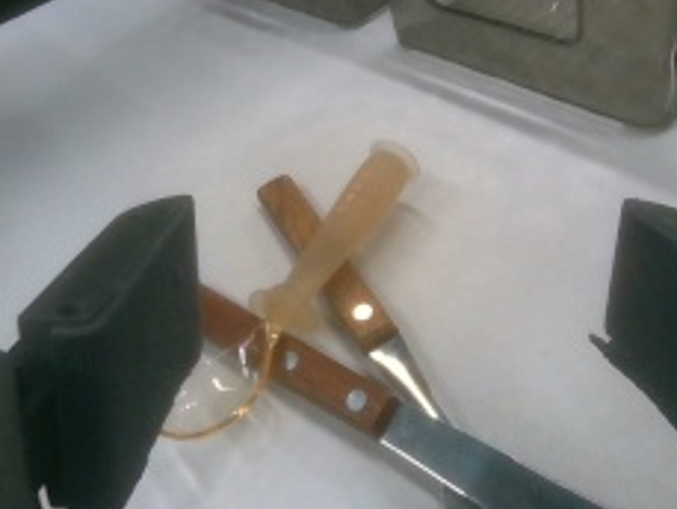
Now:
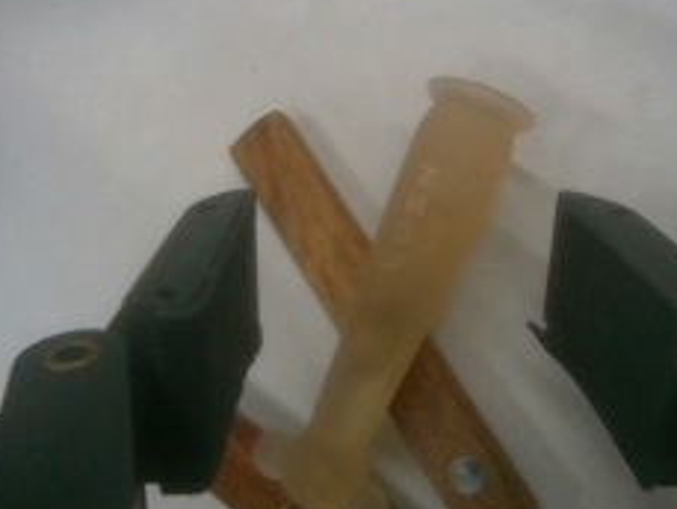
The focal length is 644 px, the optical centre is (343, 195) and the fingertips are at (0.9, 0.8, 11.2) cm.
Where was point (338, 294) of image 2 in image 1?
[306, 242]
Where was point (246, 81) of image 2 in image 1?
[270, 169]
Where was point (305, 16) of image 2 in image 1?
[310, 144]
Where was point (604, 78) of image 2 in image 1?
[461, 173]
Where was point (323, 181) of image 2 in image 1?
[307, 202]
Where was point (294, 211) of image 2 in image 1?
[289, 214]
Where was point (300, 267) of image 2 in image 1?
[287, 238]
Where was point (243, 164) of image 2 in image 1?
[264, 196]
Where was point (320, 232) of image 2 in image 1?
[302, 220]
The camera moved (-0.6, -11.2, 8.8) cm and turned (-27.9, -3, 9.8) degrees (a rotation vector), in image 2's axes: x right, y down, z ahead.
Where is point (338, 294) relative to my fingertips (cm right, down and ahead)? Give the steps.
Same point in image 1: (306, 242)
Lens distortion: small
With the camera's turn undone = (306, 242) rotated by (27.9, 3, -9.8) degrees = (319, -83)
Parallax in y = -83 − 294 = -377 px
Pixels from centre = -83 − 195 = -278 px
Depth = (focal length × move down − pixels from centre × move ahead) / parallax = (644 × (-11.2) − (-278) × 8.8) / (-377) = (-7212.8 − (-2446.4)) / (-377) = -4766.4 / (-377) = 12.6 cm
Right of the camera = (x − centre x) × depth / focal length = (338 − 343) × 12.6 / 644 = -0.1 cm
Down from the camera = (y − centre y) × depth / focal length = (294 − 195) × 12.6 / 644 = 1.9 cm
From the fingertips = (right, down, depth) − fingertips = (-0.1, 1.9, 12.6) − (0.9, 0.8, 11.2) = (-1.0, 1.1, 1.4) cm
Would the fingertips close on that exact spot? maybe
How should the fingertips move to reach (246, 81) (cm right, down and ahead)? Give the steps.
Same point in image 1: (270, 169)
Lens distortion: small
With the camera's turn undone = (270, 169) rotated by (27.9, 3, -9.8) degrees = (262, -164)
Parallax in y = -164 − 81 = -245 px
Pixels from centre = -164 − 195 = -359 px
Depth = (focal length × move down − pixels from centre × move ahead) / parallax = (644 × (-11.2) − (-359) × 8.8) / (-245) = (-7212.8 − (-3159.2)) / (-245) = -4053.6 / (-245) = 16.5 cm
Right of the camera = (x − centre x) × depth / focal length = (246 − 343) × 16.5 / 644 = -2.5 cm
Down from the camera = (y − centre y) × depth / focal length = (81 − 195) × 16.5 / 644 = -2.9 cm
From the fingertips = (right, down, depth) − fingertips = (-2.5, -2.9, 16.5) − (0.9, 0.8, 11.2) = (-3.4, -3.7, 5.3) cm
Would the fingertips close on that exact spot? no
